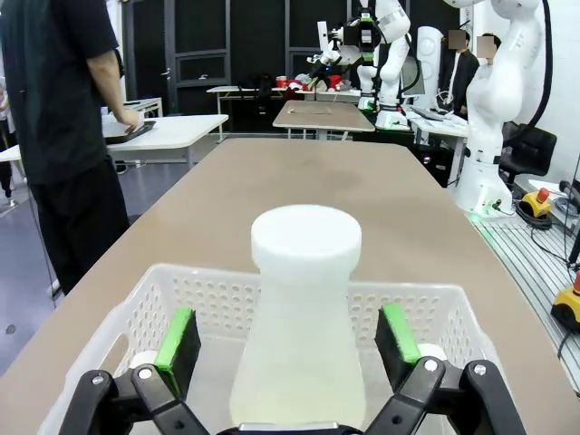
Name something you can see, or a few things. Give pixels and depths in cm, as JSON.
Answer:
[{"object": "flask", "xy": [304, 308], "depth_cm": 14.2}]

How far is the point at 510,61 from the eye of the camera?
2.088ft

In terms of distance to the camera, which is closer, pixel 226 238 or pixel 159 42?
pixel 226 238

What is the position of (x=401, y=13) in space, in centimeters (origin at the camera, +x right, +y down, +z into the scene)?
(30.0, -55.9, 71.3)

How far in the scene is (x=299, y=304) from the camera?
5.59 inches

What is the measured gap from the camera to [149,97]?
4633 mm

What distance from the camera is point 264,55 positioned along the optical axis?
413.8 centimetres

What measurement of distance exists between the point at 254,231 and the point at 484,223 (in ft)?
2.867

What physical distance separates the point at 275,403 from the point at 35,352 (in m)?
0.279

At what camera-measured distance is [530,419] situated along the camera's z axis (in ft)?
0.650

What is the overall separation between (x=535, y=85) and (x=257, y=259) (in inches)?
135.84

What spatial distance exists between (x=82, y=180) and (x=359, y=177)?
0.770m

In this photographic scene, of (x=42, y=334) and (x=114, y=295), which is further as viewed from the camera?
(x=114, y=295)

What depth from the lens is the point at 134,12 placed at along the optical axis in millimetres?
3976

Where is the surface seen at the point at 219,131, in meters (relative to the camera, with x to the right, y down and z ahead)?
(-0.940, -1.243, 4.284)

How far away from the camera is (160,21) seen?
13.291 ft

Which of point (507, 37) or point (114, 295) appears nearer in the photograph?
point (114, 295)

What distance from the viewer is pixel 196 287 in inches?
11.37
